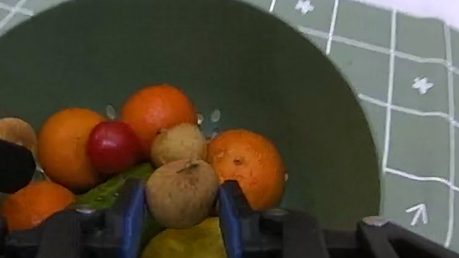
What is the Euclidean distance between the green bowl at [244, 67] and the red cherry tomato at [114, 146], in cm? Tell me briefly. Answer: Roughly 8.0 cm.
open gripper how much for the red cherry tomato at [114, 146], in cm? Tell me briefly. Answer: About 2.5 cm, judging by the image.
